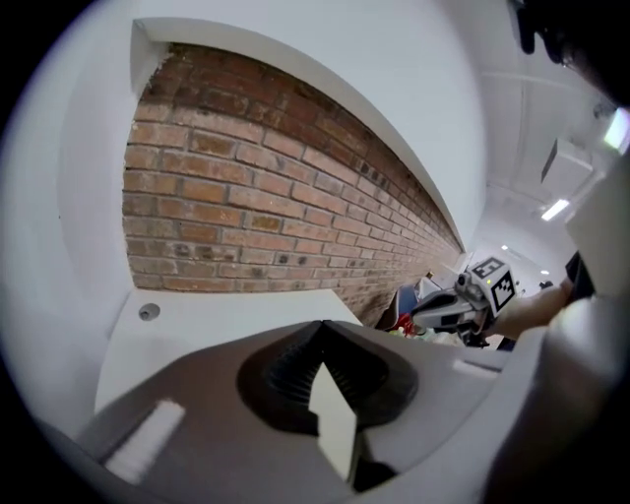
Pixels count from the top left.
* **the spot at pixel (370,324) depth from viewpoint:** 135.1 cm.
* **lens-to-spot at pixel (392,207) distance:** 69.8 cm.
* **measured distance the spot at pixel (370,324) to the spot at pixel (392,207):** 118.1 cm.
